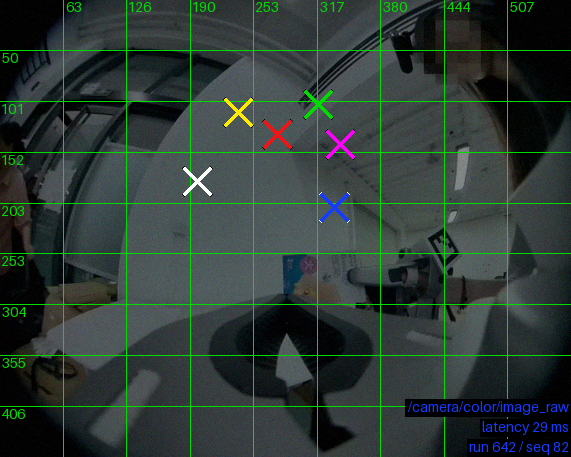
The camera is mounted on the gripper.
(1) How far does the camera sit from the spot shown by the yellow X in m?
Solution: About 1.14 m.
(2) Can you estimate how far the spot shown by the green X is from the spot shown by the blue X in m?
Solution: About 1.20 m.
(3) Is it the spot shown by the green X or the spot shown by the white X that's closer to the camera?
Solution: The spot shown by the white X.
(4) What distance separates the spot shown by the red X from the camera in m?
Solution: About 1.34 m.
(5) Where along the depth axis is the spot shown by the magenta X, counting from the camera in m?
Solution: About 1.50 m.
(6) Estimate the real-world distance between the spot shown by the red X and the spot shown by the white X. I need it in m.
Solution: About 1.03 m.
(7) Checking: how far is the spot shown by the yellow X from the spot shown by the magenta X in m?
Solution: About 1.27 m.
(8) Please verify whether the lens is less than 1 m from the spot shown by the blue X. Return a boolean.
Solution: False
